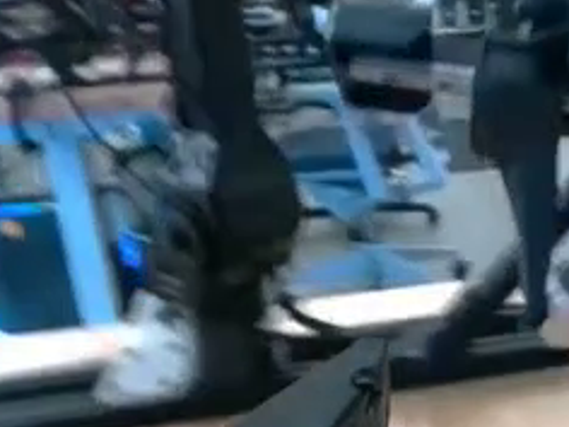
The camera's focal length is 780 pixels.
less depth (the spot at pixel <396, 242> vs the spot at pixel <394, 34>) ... the spot at pixel <394, 34>
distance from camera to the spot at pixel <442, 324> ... 52.2 centimeters
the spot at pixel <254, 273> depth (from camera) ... 51.3 centimeters
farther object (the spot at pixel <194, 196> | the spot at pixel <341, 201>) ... the spot at pixel <341, 201>
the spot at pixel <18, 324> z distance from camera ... 240.6 centimeters
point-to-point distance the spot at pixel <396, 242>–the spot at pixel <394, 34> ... 279.6 centimeters
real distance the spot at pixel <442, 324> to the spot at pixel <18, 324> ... 207.2 centimeters
